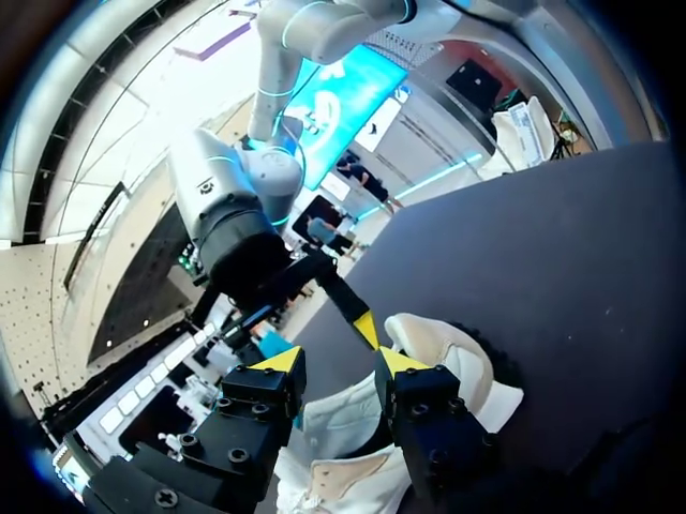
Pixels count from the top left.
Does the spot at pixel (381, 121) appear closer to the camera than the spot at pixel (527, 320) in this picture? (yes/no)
no
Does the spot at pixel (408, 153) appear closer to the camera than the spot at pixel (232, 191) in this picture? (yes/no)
no
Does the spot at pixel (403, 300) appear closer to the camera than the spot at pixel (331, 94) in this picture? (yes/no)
yes
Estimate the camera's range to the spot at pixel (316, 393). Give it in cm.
42.0 cm
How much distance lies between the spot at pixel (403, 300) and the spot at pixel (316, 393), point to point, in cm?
26.6 cm
